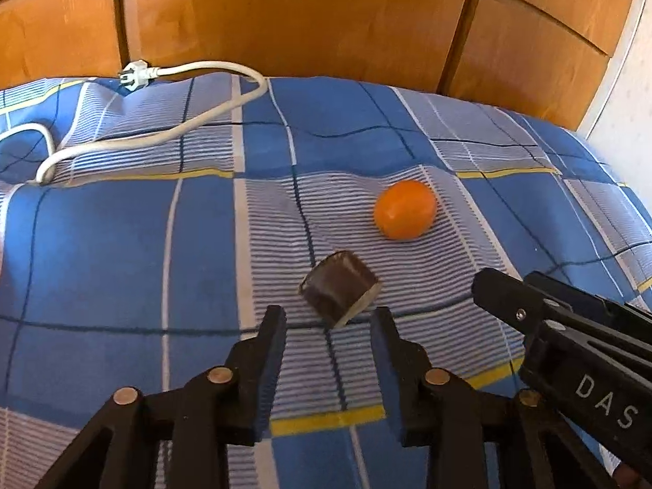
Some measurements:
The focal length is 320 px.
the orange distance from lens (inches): 7
